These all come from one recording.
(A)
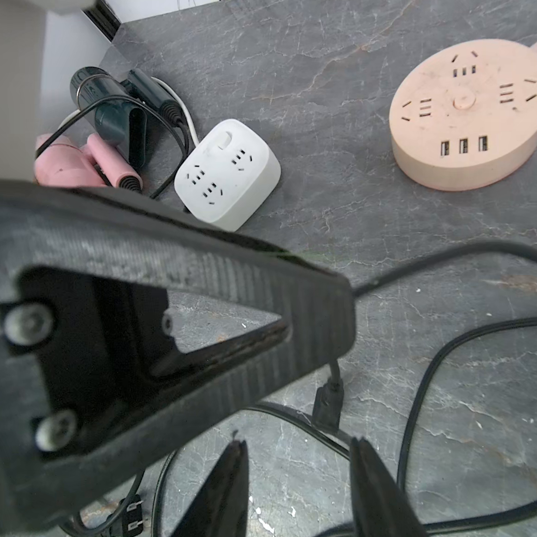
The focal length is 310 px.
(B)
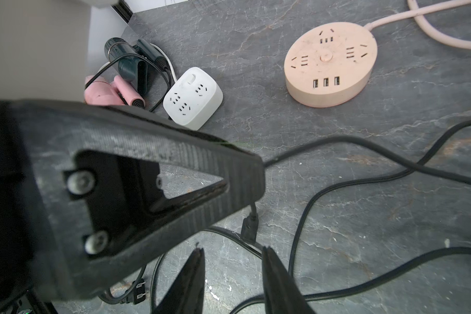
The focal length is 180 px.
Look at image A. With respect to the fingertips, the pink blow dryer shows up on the left side of the frame.
